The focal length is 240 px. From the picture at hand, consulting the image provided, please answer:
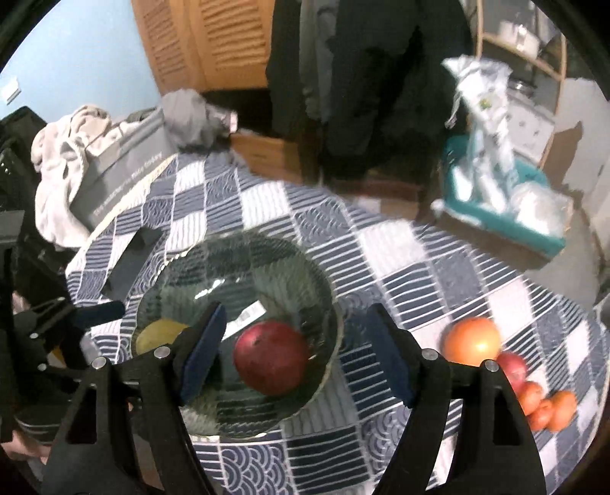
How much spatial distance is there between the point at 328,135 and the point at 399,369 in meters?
0.53

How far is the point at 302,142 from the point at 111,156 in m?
0.58

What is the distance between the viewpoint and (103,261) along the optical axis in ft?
1.15

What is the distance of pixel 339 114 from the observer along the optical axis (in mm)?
439

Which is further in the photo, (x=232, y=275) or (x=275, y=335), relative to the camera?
(x=232, y=275)

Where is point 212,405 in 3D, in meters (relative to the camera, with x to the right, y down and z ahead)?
(-0.090, 0.175, 0.204)

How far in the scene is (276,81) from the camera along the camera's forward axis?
1.610 feet

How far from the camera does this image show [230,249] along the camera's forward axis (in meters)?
0.33

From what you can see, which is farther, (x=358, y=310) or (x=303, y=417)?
(x=358, y=310)

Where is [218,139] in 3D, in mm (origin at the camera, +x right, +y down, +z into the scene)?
(-300, -423, 825)

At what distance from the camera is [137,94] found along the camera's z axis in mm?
742

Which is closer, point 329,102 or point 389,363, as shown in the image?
point 389,363

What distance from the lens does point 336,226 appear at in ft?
1.03

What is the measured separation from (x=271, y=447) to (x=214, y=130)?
0.86m

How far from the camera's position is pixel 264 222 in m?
0.35

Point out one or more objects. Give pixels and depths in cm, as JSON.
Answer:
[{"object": "bowl", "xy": [328, 365], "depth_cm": 18.0}, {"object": "orange", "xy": [472, 338], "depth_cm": 16.3}]

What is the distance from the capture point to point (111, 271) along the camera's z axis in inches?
13.28

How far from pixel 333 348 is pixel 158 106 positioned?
888 millimetres
